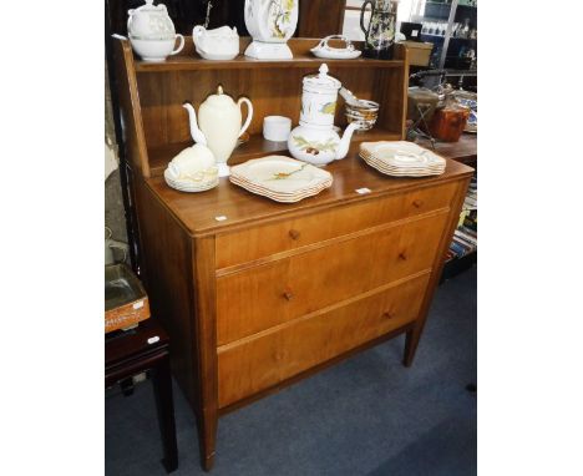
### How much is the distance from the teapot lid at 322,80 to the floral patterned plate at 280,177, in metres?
around 0.28 m

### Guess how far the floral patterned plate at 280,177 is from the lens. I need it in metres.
around 1.54 m

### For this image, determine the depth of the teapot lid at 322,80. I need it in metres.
around 1.62 m

